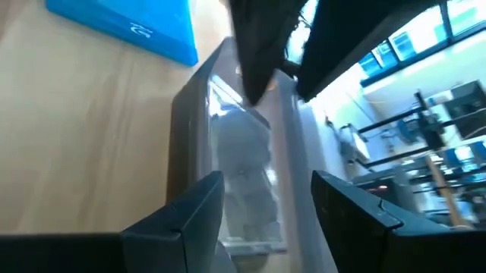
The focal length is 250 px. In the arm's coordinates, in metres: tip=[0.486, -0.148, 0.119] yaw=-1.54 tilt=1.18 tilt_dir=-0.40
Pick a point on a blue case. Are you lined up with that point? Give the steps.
Blue case: at (149, 23)
Going straight down, the gripper lands at: (140, 233)
Offset right in the image ≈ -0.055 m (measured in the arm's xy plane; from this camera angle, the point appears right of the landing spot)
Offset up in the image ≈ 0.182 m
Image right, in the arm's axes = (cos(yaw), sin(yaw)) = (cos(-1.54), sin(-1.54)) = (0.031, -1.000)
Image up, in the arm's axes = (-sin(yaw), cos(yaw)) = (1.000, 0.031)
Move = offset right × image right + offset up × image up = -0.055 × (0.031, -1.000) + 0.182 × (1.000, 0.031) = (0.180, 0.061) m
Goal = tip + move = (0.486, -0.148) + (0.180, 0.061) = (0.666, -0.087) m
Length of the move = √(0.180² + 0.061²) = 0.190 m
Lined up (within 0.02 m)? 0.190 ≥ 0.02, so no
